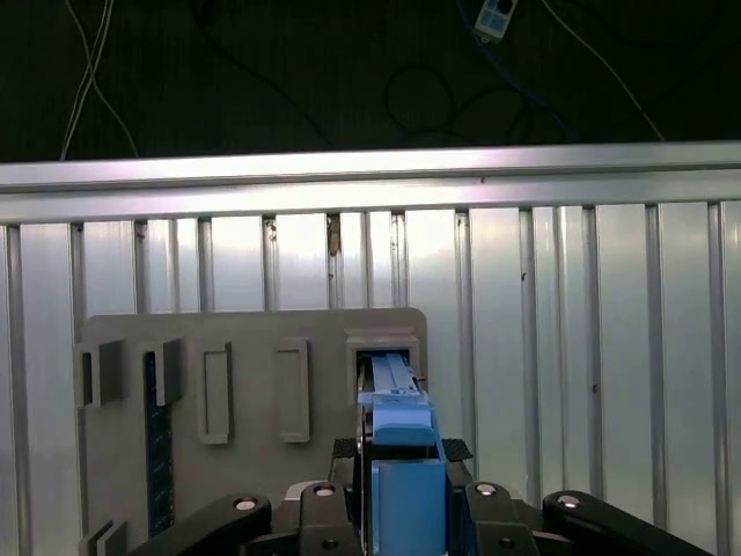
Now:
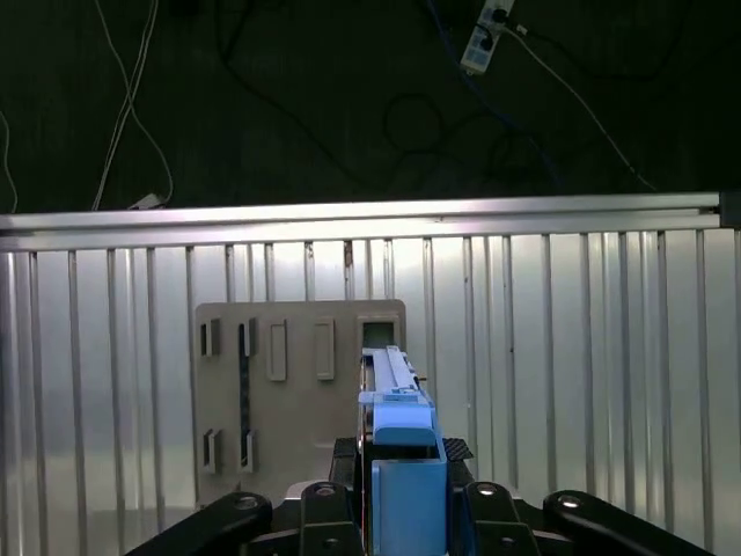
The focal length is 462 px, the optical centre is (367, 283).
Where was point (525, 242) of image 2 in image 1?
[619, 216]
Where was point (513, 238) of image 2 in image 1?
[599, 209]
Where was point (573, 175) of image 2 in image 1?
hidden
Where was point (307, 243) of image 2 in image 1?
[267, 218]
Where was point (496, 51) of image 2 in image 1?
[515, 14]
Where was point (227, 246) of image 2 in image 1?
[138, 222]
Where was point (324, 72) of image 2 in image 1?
[316, 39]
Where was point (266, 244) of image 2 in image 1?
[201, 220]
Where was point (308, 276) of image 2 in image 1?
[269, 270]
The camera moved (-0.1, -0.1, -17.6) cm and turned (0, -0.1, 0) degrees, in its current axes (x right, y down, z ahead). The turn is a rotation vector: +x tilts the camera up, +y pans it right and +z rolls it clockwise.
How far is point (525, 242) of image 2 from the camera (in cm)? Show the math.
Match in image 1: (619, 216)
Lens distortion: small
Corrected for the turn = (619, 216) rotated by (0, 0.1, 0) degrees = (620, 216)
Shift in x = 620 - 525 = 95 px
Pixels from centre = 620 - 367 = 253 px
Depth = (focal length · move right - pixels from centre · move ahead) / shift = (462 · (-0.1) - 253 · (-17.6)) / 95 = (-46.2 - (-4452.8)) / 95 = 4406.6 / 95 = 46.4 cm
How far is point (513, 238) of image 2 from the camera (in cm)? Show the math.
Match in image 1: (599, 209)
Lens distortion: small
Corrected for the turn = (599, 209) rotated by (0, 0.1, 0) degrees = (600, 209)
Shift in x = 600 - 513 = 87 px
Pixels from centre = 600 - 367 = 233 px
Depth = (focal length · move right - pixels from centre · move ahead) / shift = (462 · (-0.1) - 233 · (-17.6)) / 87 = (-46.2 - (-4100.8)) / 87 = 4054.6 / 87 = 46.6 cm
